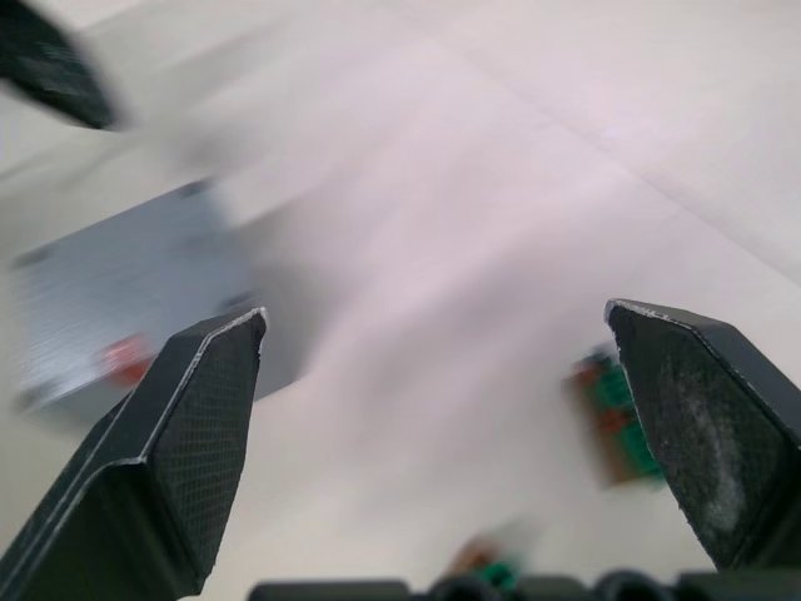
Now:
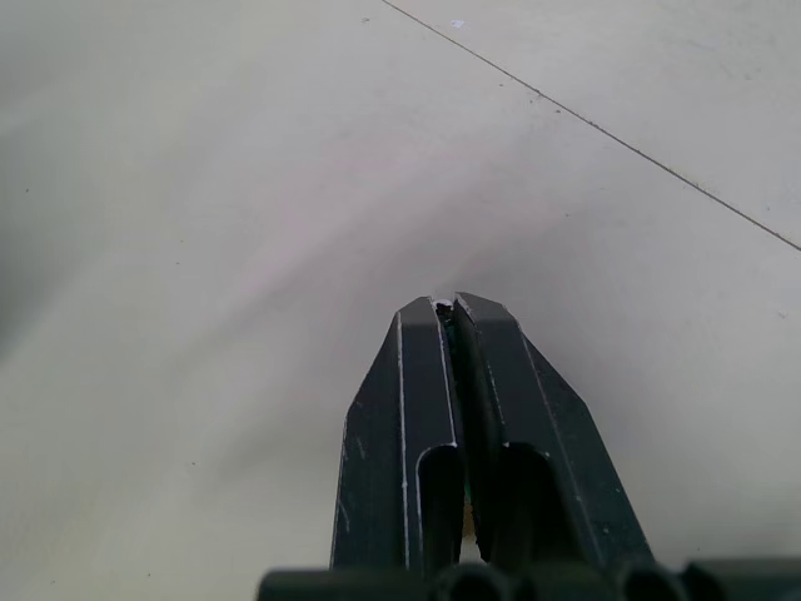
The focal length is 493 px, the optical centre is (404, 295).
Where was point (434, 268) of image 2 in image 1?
[600, 309]
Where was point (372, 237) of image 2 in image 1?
[553, 282]
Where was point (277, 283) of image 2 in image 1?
[486, 308]
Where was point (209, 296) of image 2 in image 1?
[440, 313]
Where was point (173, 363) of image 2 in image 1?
[419, 355]
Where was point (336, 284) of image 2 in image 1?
[528, 313]
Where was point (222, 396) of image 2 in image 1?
[454, 379]
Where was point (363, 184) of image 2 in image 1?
[546, 243]
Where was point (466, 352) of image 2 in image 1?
on the gripper
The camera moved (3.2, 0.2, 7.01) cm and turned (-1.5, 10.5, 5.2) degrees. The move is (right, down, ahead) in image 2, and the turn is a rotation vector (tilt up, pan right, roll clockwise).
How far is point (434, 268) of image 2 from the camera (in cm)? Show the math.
Same point in image 1: (600, 309)
Lens distortion: small
With the camera's turn undone = (600, 309) rotated by (1.5, -10.5, -5.2) degrees = (501, 283)
Shift in x = 501 - 434 = 67 px
Pixels from centre = 501 - 404 = 97 px
Depth = (focal length × move right - pixels from centre × move ahead) / shift = (493 × 3.2 - 97 × 7.01) / 67 = (1577.6 - 679.97) / 67 = 897.63 / 67 = 13.4 cm
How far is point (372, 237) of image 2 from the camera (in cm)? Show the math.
Same point in image 1: (553, 282)
Lens distortion: small
With the camera's turn undone = (553, 282) rotated by (1.5, -10.5, -5.2) degrees = (457, 261)
Shift in x = 457 - 372 = 85 px
Pixels from centre = 457 - 404 = 53 px
Depth = (focal length × move right - pixels from centre × move ahead) / shift = (493 × 3.2 - 53 × 7.01) / 85 = (1577.6 - 371.53) / 85 = 1206.07 / 85 = 14.2 cm
